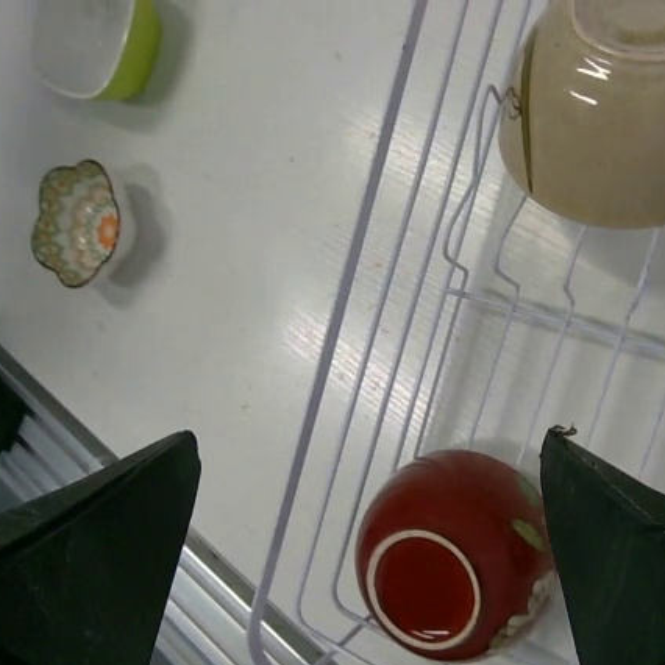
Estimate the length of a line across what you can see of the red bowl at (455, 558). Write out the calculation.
True span ≈ 10.4 cm
Edge pixels: (432, 453), (472, 657)
Apparent span = sqrt((472 - 432)^2 + (657 - 453)^2) = 208 px
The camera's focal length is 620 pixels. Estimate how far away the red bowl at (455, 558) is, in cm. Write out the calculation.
Distance = focal length * true span / apparent span = 620 * 10.4 / 208 = 31.0 cm
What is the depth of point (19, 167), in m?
0.563
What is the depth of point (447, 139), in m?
0.383
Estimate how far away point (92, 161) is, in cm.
46.3
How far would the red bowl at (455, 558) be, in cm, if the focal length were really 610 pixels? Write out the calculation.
Distance = focal length * true span / apparent span = 610 * 10.4 / 208 = 30.5 cm
